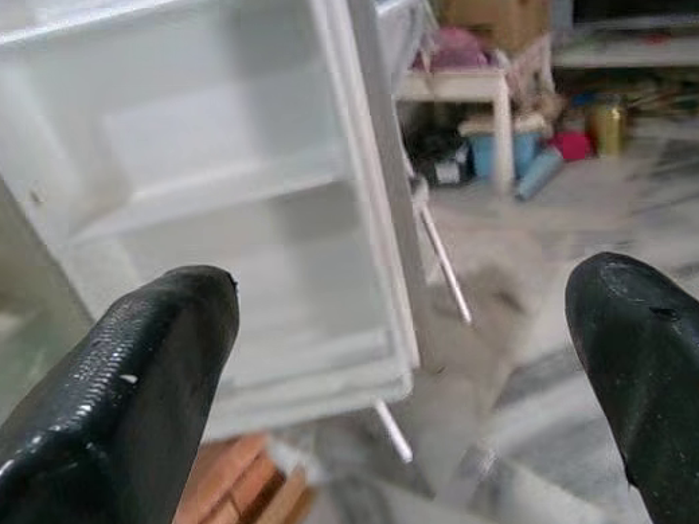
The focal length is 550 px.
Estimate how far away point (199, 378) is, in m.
0.084
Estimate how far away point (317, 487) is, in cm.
100.4
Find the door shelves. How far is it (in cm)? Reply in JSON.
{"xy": [229, 186], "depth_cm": 62.8}
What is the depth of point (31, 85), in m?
0.559
